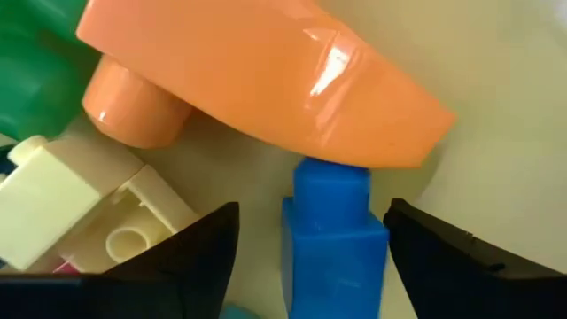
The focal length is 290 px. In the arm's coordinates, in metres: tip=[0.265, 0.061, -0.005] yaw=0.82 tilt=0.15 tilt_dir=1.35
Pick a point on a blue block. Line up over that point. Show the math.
Blue block: at (336, 239)
Spot straight below the gripper: (312, 212)
Error right in the image ≈ 0.002 m
Error up in the image ≈ 0.002 m
Image right, in the arm's axes = (cos(yaw), sin(yaw)) = (cos(0.82), sin(0.82)) = (0.682, 0.731)
Image up, in the arm's axes = (-sin(yaw), cos(yaw)) = (-0.731, 0.682)
Move = error right * image right + error up * image up = 0.002 * (0.682, 0.731) + 0.002 * (-0.731, 0.682) = (0.000, 0.003) m
Goal = tip + move = (0.265, 0.061) + (0.000, 0.003) = (0.265, 0.064) m
Distance to move = sqrt(0.000^2 + 0.003^2) = 0.003 m
Lined up already (within 0.02 m)? 0.003 < 0.02, so yes
